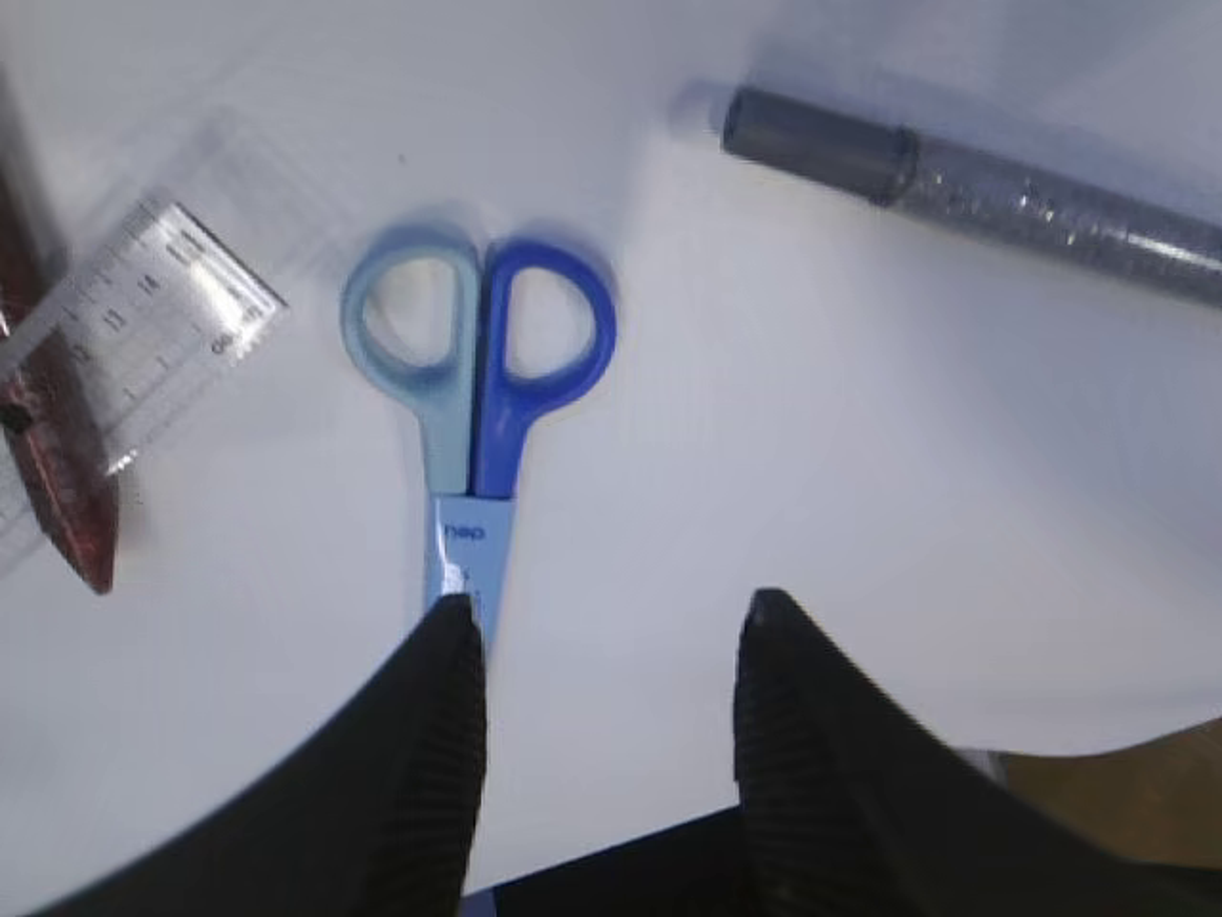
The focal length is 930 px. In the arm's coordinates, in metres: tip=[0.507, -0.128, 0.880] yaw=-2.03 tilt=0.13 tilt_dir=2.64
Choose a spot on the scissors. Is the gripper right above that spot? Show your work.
Scissors: pixel (478, 409)
Going straight down, the gripper lands at: (599, 340)
Error right in the image ≈ -0.025 m
Error up in the image ≈ -0.015 m
Image right, in the arm's axes = (cos(yaw), sin(yaw)) = (cos(-2.03), sin(-2.03)) = (-0.443, -0.896)
Image up, in the arm's axes = (-sin(yaw), cos(yaw)) = (0.896, -0.443)
Move = error right × image right + error up × image up = -0.025 × (-0.443, -0.896) + (-0.015) × (0.896, -0.443) = (-0.002, 0.029) m
Goal = tip + move = (0.507, -0.128) + (-0.002, 0.029) = (0.505, -0.099) m
Length of the move = √((-0.002)² + 0.029²) = 0.029 m
Lined up (within 0.02 m)? 0.029 ≥ 0.02, so no
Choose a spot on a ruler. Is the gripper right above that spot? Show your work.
Ruler: pixel (159, 314)
Going straight down, the gripper lands at: (599, 340)
Error right in the image ≈ -0.080 m
Error up in the image ≈ 0.011 m
Image right, in the arm's axes = (cos(yaw), sin(yaw)) = (cos(-2.03), sin(-2.03)) = (-0.443, -0.896)
Image up, in the arm's axes = (-sin(yaw), cos(yaw)) = (0.896, -0.443)
Move = error right × image right + error up × image up = -0.080 × (-0.443, -0.896) + 0.011 × (0.896, -0.443) = (0.045, 0.067) m
Goal = tip + move = (0.507, -0.128) + (0.045, 0.067) = (0.552, -0.061) m
Length of the move = √(0.045² + 0.067²) = 0.081 m
Lined up (within 0.02 m)? 0.081 ≥ 0.02, so no
